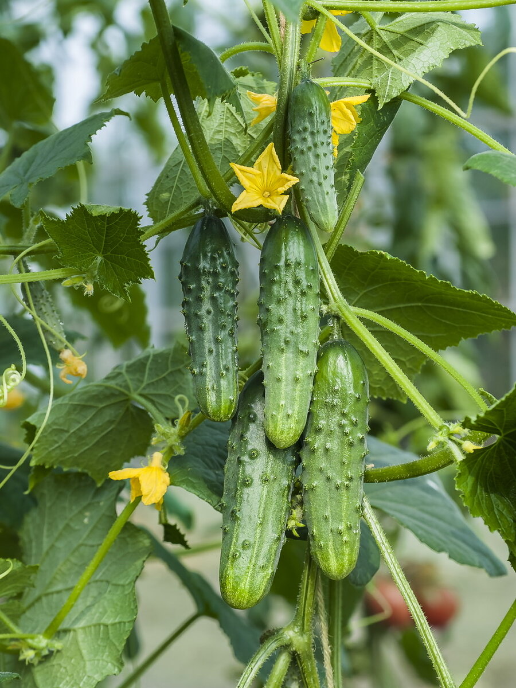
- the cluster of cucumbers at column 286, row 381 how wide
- approximately 7.7 centimetres
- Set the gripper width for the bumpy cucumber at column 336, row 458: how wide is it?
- approximately 2.8 centimetres
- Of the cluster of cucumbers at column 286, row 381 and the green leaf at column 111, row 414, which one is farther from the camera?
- the green leaf
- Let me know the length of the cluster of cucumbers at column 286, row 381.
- approximately 22.8 centimetres
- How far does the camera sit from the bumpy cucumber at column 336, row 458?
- approximately 52.5 centimetres
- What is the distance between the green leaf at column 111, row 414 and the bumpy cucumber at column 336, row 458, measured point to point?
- approximately 19.1 centimetres
